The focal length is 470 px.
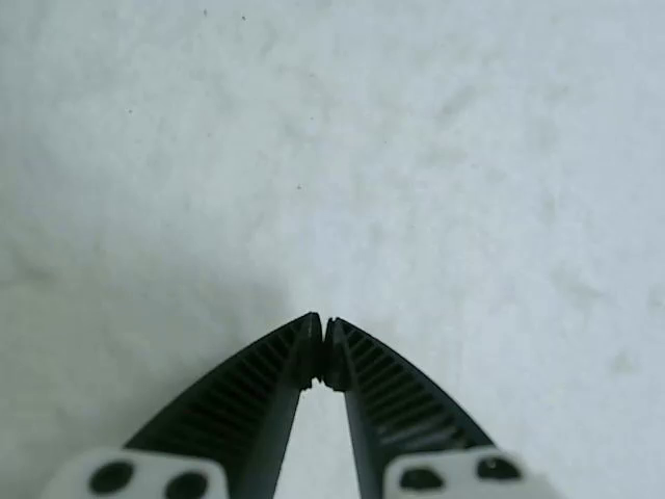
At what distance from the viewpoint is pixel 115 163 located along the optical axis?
0.157 metres

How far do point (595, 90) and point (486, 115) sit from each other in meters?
0.061

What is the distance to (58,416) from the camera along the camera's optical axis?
141mm

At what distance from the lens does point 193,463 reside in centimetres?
7.6

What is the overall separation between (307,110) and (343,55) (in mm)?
28

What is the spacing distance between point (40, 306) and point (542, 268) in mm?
186

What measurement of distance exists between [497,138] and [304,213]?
0.091m

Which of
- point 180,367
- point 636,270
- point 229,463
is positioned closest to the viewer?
point 229,463

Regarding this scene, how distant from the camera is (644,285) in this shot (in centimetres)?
21.2

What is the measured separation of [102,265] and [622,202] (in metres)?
0.216

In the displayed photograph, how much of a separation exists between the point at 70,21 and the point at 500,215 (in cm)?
17.4

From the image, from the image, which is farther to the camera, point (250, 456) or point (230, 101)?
point (230, 101)

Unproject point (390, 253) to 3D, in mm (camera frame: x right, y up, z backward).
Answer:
(24, -4, -181)

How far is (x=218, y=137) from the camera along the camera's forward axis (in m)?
0.168

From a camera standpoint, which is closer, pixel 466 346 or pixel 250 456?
pixel 250 456

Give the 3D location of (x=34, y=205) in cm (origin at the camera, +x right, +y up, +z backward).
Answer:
(-9.1, 1.2, -14.8)

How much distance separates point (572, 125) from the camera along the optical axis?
0.212 meters

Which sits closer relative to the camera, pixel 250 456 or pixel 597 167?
pixel 250 456

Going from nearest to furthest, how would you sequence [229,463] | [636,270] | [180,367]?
[229,463]
[180,367]
[636,270]

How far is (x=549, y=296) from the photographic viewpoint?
19.8 centimetres

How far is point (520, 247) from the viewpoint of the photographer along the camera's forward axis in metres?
0.197

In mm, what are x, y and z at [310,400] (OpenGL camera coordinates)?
(-6, -54, -161)

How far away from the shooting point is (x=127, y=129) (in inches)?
6.27
